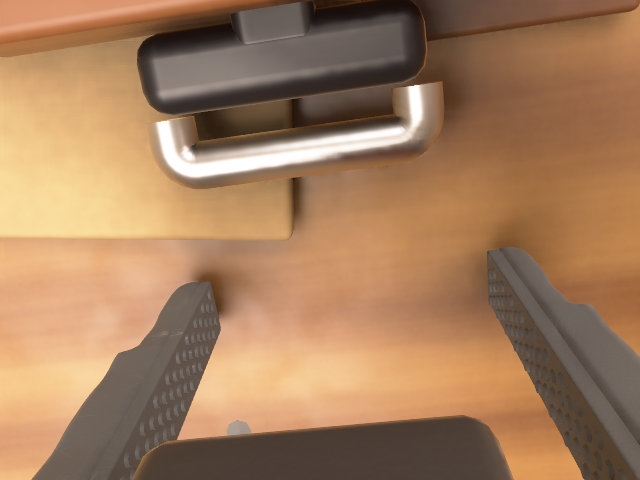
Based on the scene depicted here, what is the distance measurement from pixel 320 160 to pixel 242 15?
3.6 cm

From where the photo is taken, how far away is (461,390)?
0.18 m

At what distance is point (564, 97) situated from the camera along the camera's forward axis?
0.15 metres

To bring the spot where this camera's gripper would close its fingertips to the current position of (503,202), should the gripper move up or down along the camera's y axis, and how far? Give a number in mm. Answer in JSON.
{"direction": "up", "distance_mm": 26}

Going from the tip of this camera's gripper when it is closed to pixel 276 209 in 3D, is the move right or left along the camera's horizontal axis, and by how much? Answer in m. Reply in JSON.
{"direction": "left", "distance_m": 0.021}

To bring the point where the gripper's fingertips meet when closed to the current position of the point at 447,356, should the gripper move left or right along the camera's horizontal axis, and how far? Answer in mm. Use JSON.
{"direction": "right", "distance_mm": 32}

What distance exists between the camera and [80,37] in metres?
0.12

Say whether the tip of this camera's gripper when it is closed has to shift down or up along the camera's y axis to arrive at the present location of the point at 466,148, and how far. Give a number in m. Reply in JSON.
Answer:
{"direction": "up", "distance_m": 0.041}

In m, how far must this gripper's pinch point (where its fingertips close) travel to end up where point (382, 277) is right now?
0.01

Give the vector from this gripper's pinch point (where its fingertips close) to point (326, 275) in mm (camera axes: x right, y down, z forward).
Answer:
(-7, -4, 5)

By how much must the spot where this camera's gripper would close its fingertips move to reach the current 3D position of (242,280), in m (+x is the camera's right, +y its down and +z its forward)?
(-0.033, -0.003, 0.007)

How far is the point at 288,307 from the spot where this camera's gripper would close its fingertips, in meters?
0.02

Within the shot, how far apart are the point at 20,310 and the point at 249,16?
125mm

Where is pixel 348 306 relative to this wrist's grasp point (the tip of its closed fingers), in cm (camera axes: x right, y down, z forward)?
(0.0, 0.6, 0.8)

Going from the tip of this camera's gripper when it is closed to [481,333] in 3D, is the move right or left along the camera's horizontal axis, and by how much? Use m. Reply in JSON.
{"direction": "right", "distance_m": 0.042}

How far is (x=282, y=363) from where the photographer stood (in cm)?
18.2

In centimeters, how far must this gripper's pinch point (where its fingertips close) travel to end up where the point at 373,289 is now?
1.0

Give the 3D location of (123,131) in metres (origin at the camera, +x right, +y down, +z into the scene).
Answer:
(-0.054, -0.030, 0.153)

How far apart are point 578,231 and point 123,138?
13.3cm

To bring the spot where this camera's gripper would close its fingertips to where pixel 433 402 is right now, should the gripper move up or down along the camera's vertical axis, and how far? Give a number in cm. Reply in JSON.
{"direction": "down", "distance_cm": 3.8}
